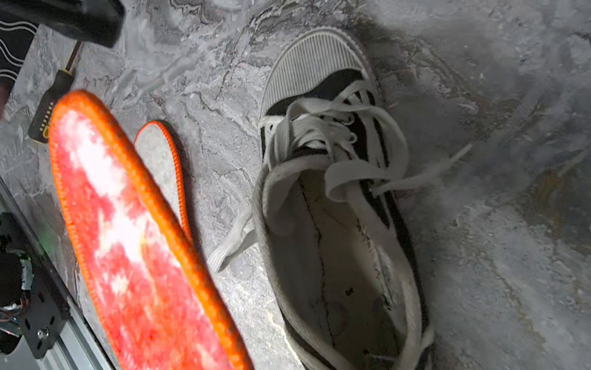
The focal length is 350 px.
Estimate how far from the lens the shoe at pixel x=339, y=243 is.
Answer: 0.237 m
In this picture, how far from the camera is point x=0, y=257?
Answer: 0.375 m
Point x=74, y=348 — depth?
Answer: 0.352 m
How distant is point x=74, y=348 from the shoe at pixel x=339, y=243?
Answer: 0.326 m
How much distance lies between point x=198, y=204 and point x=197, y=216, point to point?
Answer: 0.010 m
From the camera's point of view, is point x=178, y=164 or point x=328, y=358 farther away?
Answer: point x=178, y=164
